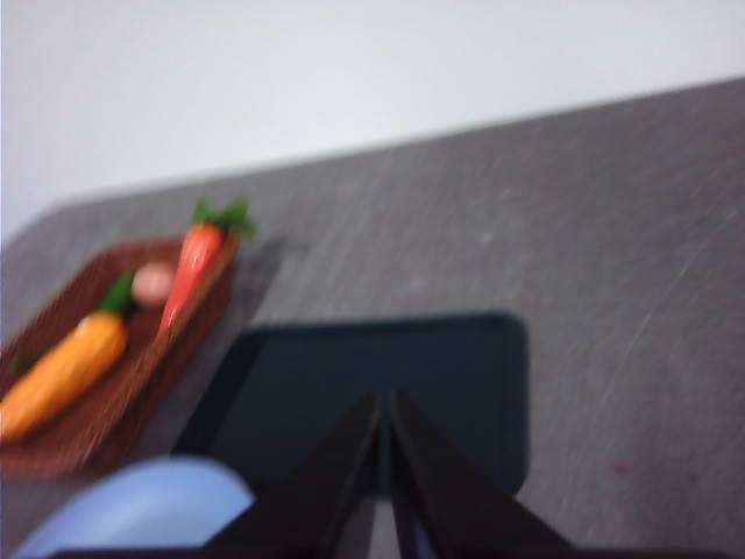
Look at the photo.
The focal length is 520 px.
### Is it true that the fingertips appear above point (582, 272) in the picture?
no

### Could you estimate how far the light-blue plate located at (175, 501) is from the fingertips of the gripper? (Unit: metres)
roughly 0.32 m

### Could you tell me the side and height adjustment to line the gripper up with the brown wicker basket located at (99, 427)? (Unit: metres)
left: 0.21 m, down: 0.17 m

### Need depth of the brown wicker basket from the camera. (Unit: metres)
roughly 0.39 m

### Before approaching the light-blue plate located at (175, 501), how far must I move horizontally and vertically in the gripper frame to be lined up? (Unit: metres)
left: 0.15 m, down: 0.21 m

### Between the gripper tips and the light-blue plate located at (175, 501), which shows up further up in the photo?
the gripper tips

